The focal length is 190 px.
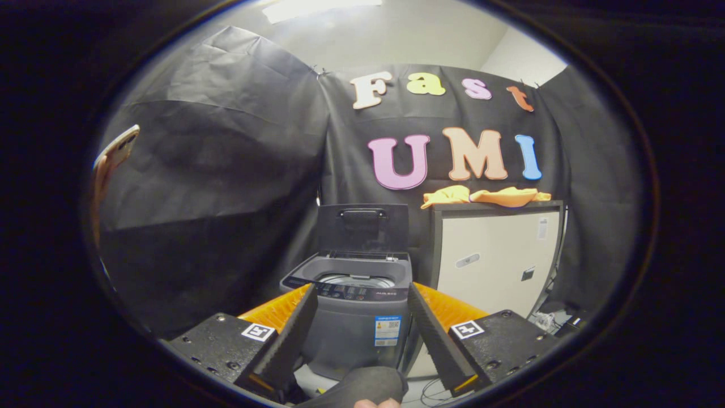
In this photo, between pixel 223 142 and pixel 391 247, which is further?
pixel 391 247

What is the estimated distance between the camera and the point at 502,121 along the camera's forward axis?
70.5 centimetres

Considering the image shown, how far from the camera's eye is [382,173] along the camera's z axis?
3.010ft

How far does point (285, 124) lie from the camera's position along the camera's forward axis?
0.603 meters

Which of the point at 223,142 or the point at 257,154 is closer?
the point at 223,142

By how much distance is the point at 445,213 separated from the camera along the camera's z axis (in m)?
0.348

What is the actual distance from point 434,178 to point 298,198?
62.4 cm

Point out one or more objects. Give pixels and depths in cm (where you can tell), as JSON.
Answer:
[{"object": "grey top-loading washing machine", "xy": [353, 317], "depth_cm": 38.1}, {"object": "orange garment", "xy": [487, 196], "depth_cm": 31.4}, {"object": "white cabinet", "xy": [493, 258], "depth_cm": 32.8}, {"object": "steel drum", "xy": [357, 280], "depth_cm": 67.7}, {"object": "sleeve", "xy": [362, 388]}]

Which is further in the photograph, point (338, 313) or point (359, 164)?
point (359, 164)

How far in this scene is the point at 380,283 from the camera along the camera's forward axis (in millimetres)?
658

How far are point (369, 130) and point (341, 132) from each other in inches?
5.90

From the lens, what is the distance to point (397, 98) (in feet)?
2.712

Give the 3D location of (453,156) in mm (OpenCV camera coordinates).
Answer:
(415, -305, 789)

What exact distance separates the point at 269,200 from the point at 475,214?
60.3cm

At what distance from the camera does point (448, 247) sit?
35.0 centimetres

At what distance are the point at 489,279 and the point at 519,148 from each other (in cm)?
87.9

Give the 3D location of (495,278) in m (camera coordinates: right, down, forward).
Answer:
(0.297, 0.178, 0.327)

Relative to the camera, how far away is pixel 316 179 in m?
0.846
